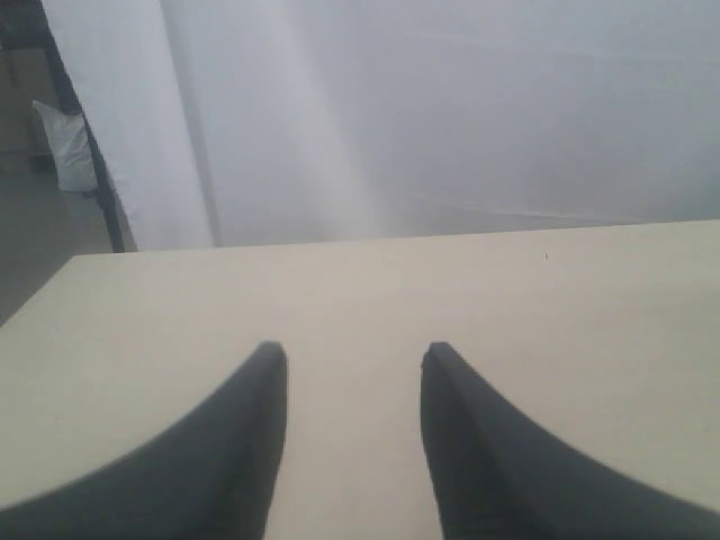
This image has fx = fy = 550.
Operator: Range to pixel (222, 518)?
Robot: Somewhere near 0.065m.
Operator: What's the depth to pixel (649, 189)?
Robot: It's about 0.773m away.
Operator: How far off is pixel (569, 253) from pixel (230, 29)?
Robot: It's about 0.464m.
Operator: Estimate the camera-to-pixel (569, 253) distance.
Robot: About 0.653m from the camera.
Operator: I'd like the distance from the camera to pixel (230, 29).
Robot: 0.617m from the camera.
